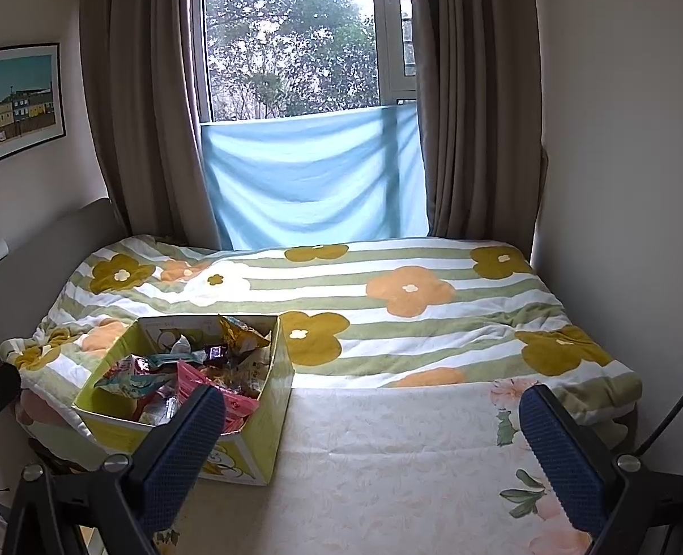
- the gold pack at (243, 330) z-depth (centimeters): 49.3
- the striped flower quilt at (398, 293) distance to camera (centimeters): 109.5
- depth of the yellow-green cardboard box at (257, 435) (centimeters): 37.5
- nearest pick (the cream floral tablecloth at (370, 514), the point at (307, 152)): cream floral tablecloth at (370, 514)
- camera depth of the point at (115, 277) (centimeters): 122.9
